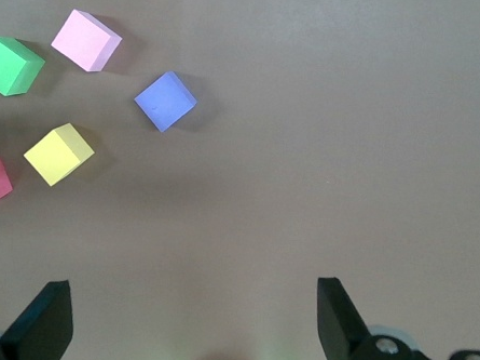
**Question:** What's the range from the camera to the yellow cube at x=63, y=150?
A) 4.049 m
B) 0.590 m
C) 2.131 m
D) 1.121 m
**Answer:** B

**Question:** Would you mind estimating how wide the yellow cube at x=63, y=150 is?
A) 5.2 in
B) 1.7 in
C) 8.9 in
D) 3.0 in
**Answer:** D

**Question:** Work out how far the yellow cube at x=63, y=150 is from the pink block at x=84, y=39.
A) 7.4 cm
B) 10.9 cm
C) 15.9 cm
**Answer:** C

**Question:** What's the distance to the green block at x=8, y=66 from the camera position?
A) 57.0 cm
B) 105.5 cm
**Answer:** A

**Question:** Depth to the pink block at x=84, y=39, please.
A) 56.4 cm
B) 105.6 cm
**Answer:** A

